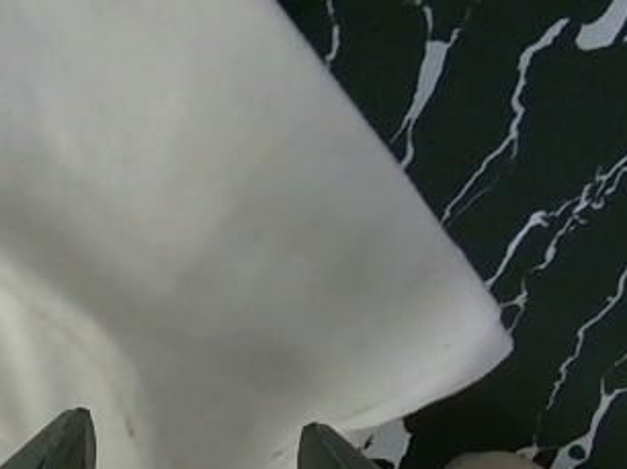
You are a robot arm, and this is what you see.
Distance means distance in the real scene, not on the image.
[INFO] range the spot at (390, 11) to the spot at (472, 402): 11cm
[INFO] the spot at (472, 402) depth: 22cm
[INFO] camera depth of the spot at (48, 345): 17cm
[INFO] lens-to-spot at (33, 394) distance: 17cm
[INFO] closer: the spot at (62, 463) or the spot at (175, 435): The spot at (62, 463)
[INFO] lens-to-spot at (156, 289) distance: 17cm
